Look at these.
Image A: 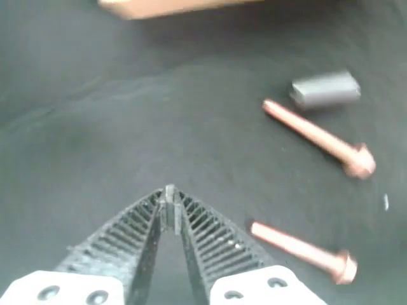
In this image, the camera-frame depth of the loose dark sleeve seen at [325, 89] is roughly 185 millimeters.
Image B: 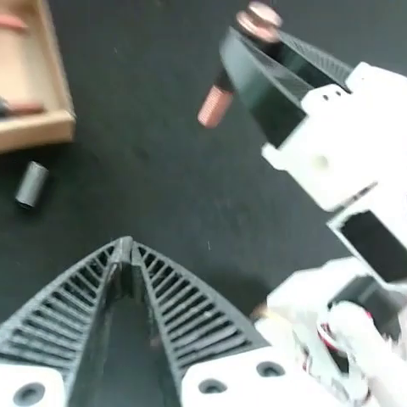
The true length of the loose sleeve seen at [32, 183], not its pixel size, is 39 millimeters.
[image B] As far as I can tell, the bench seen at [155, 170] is 348 millimeters from the camera.
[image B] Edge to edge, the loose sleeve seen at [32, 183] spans 17 millimeters.
